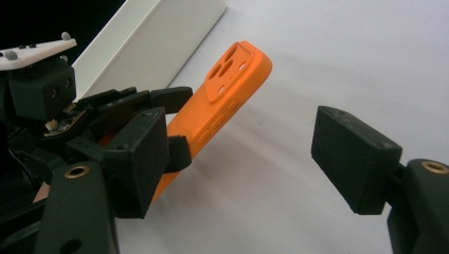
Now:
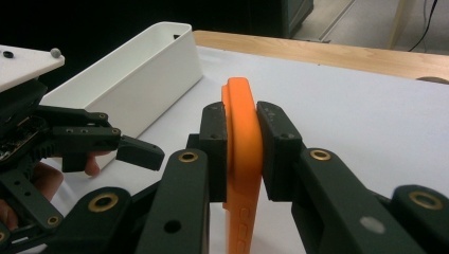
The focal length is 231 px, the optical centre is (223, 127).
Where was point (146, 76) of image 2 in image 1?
[161, 19]
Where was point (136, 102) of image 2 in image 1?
[157, 50]
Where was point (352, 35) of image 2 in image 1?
out of view
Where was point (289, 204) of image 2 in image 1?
hidden
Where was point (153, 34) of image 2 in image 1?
out of view
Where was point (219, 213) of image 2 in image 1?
[245, 155]
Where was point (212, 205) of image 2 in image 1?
[238, 148]
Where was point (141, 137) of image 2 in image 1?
[171, 85]
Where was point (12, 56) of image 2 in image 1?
moved
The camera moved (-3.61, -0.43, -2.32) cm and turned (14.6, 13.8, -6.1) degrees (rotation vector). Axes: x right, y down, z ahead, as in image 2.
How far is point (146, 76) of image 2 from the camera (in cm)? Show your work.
In image 1: (161, 19)
Lens distortion: small
Corrected for the turn = (161, 19) rotated by (-14.6, -13.8, 6.1) degrees = (114, 69)
Shift in x = 114 - 146 = -32 px
Pixels from centre = 114 - 223 = -109 px
Depth = (focal length * move right - pixels from centre * move ahead) / shift = (231 * (-3.61) - (-109) * (-2.32)) / (-32) = (-833.91 - 252.88) / (-32) = -1086.79 / (-32) = 34.0 cm
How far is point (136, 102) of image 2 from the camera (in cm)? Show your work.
In image 1: (157, 50)
Lens distortion: small
Corrected for the turn = (157, 50) rotated by (-14.6, -13.8, 6.1) degrees = (103, 98)
Shift in x = 103 - 136 = -33 px
Pixels from centre = 103 - 223 = -120 px
Depth = (focal length * move right - pixels from centre * move ahead) / shift = (231 * (-3.61) - (-120) * (-2.32)) / (-33) = (-833.91 - 278.4) / (-33) = -1112.31 / (-33) = 33.7 cm
